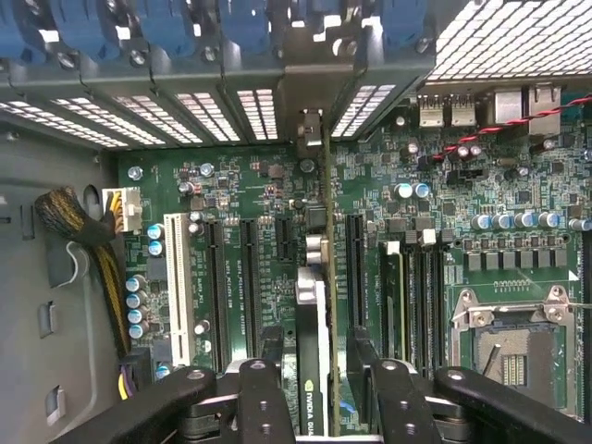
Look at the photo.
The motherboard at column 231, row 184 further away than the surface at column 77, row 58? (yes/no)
Yes
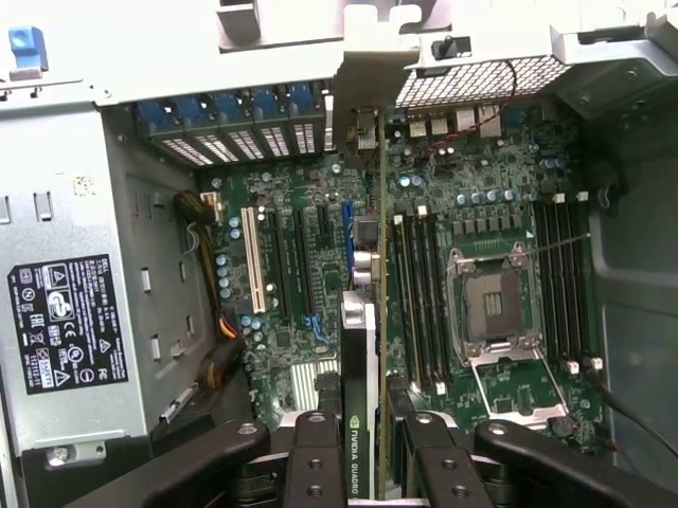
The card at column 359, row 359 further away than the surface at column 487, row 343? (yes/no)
No
